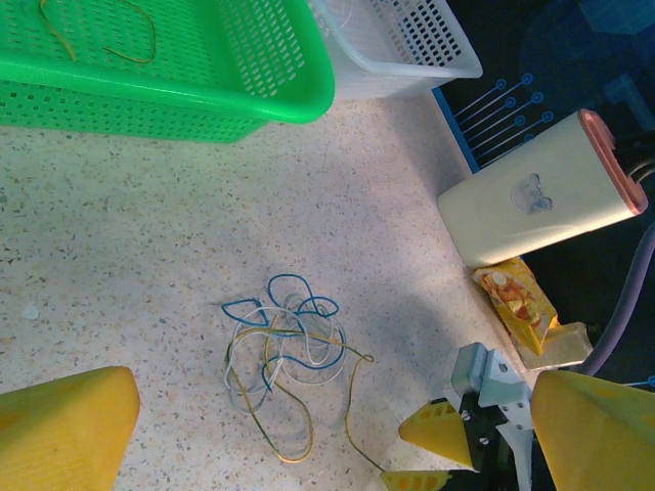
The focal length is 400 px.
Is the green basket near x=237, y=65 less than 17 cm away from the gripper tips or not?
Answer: Nope
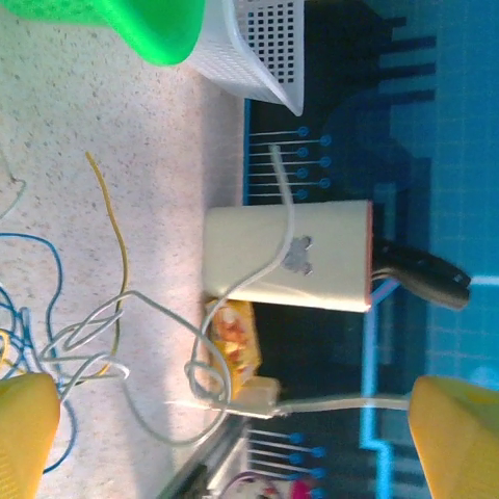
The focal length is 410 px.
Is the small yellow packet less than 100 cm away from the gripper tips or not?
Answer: Yep
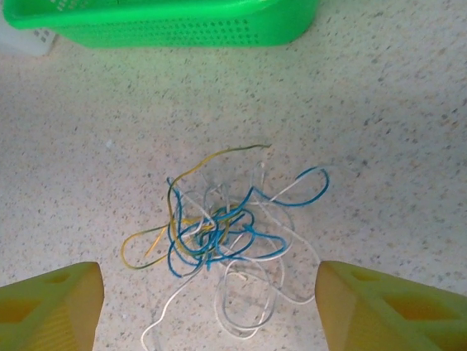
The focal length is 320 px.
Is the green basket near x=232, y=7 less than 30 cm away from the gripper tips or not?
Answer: Yep
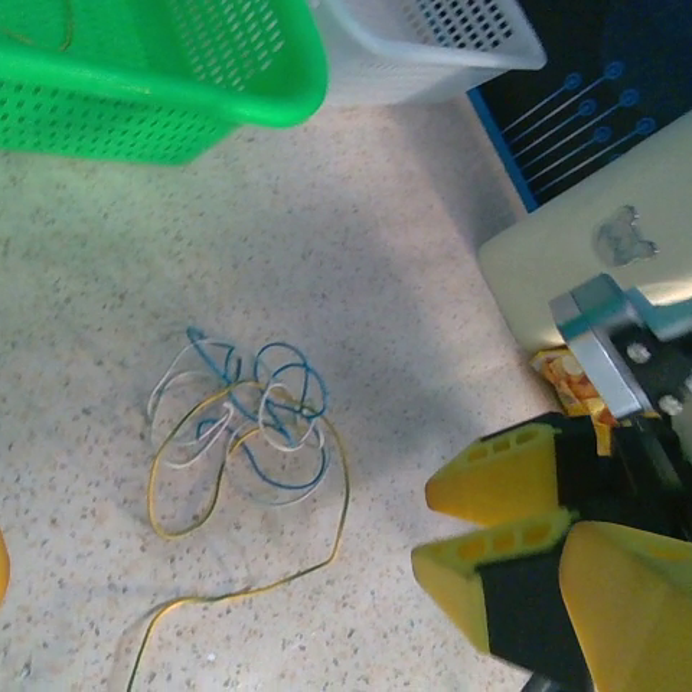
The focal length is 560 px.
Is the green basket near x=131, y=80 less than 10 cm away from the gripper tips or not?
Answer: Nope
